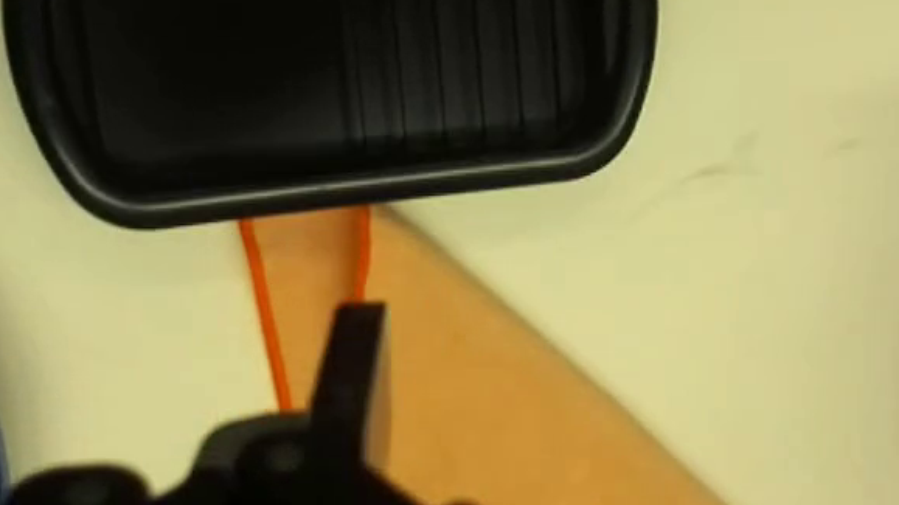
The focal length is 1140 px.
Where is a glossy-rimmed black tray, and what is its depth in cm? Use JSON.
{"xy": [331, 8], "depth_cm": 46.7}
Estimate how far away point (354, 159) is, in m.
0.477
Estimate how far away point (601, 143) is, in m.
0.486
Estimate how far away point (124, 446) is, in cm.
49.0
